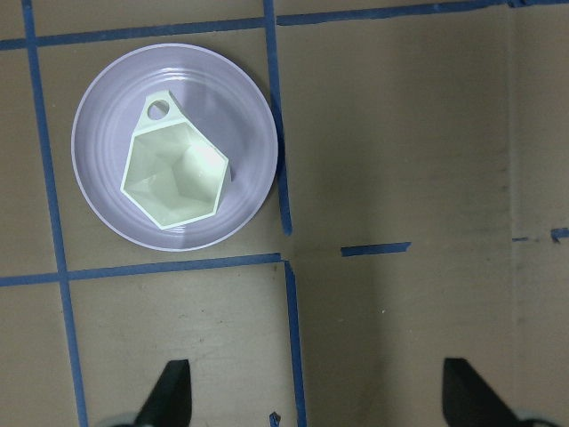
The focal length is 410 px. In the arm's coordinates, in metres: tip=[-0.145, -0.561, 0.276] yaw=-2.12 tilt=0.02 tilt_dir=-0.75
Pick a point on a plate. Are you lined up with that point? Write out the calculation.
Plate: at (222, 101)
Where the gripper would land: (297, 246)
Offset right in the picture ≈ -0.075 m
Offset up in the picture ≈ 0.149 m
Picture right, in the arm's axes = (cos(yaw), sin(yaw)) = (cos(-2.12), sin(-2.12)) = (-0.522, -0.853)
Picture up, in the arm's axes = (-sin(yaw), cos(yaw)) = (0.853, -0.522)
Move = offset right · picture right + offset up · picture up = -0.075 · (-0.522, -0.853) + 0.149 · (0.853, -0.522) = (0.166, -0.014) m
New position = tip + move = (-0.145, -0.561) + (0.166, -0.014) = (0.021, -0.575) m
Distance to move = √(0.166² + (-0.014)²) = 0.167 m
Lined up (within 0.02 m)? 0.167 ≥ 0.02, so no
